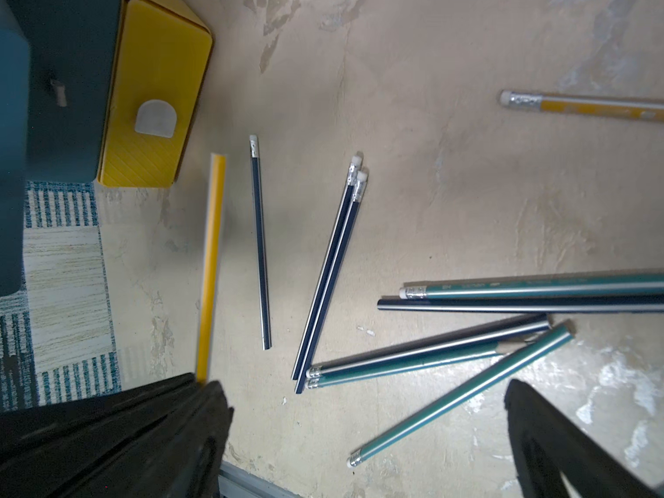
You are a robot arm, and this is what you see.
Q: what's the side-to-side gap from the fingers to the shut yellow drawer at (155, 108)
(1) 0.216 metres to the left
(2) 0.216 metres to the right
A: (1)
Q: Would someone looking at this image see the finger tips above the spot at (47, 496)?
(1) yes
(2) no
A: (1)
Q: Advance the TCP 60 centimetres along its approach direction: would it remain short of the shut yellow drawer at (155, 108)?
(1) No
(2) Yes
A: (1)
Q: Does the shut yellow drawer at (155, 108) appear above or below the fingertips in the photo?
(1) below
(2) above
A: (2)
